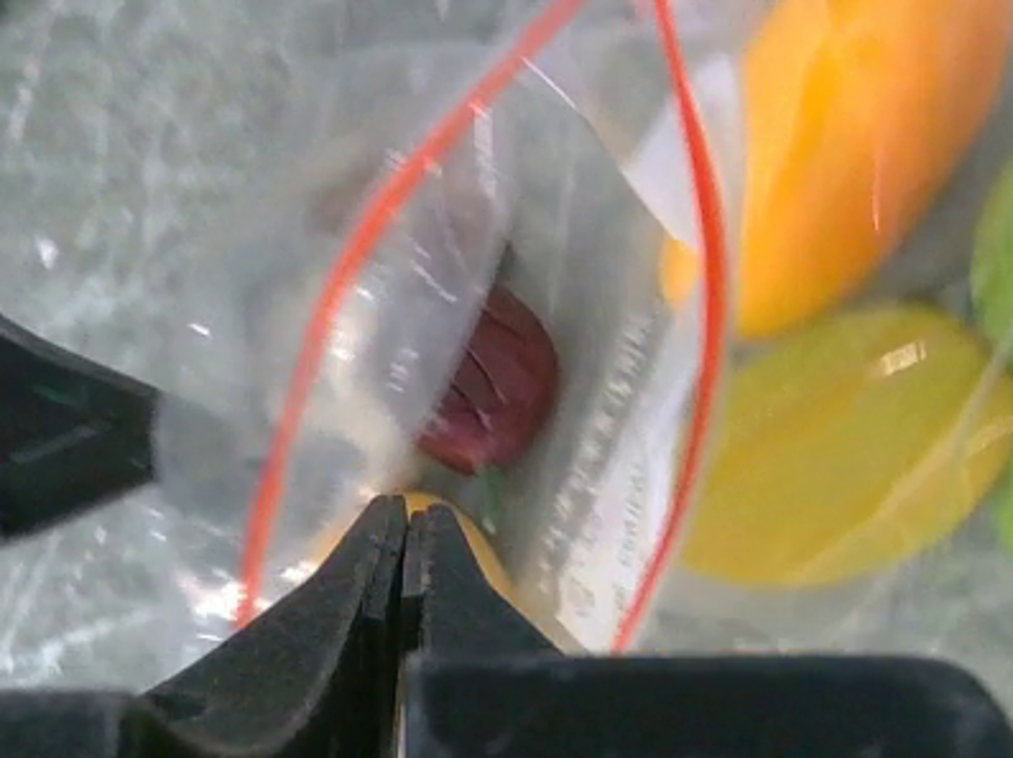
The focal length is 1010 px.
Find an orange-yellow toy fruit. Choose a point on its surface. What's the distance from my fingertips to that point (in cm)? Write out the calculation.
Where the fingertips would meet: at (429, 509), depth ~ 14.9 cm
Orange-yellow toy fruit: at (876, 59), depth ~ 22.8 cm
Ahead = object depth - fingertip depth = 22.8 - 14.9 = 7.9 cm
Right of the fingertips ~ 10.1 cm
Down from the fingertips ~ -9.4 cm
Distance = sqrt(ahead**2 + right**2 + down**2) = sqrt(7.9**2 + 10.1**2 + (-9.4)**2) = 15.9 cm
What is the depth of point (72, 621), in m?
0.437
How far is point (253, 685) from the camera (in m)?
0.080
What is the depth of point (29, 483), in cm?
30.1
